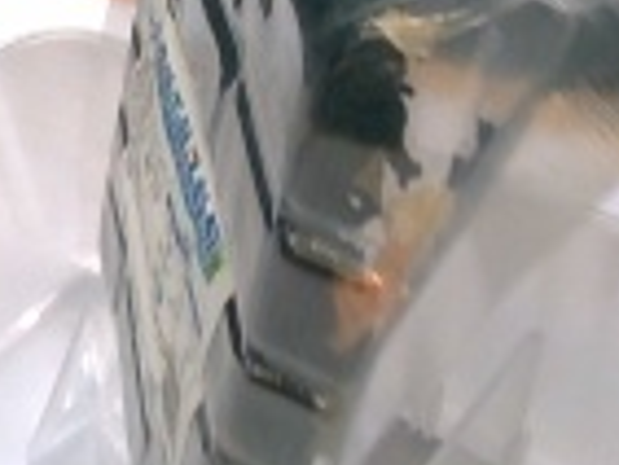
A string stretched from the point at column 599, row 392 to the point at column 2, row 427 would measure 169 mm.
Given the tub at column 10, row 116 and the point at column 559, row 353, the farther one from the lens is the tub at column 10, row 116.
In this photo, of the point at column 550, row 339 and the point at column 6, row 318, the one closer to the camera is the point at column 550, row 339.
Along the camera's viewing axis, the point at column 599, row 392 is 236 mm out.
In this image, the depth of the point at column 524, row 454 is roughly 258 mm.
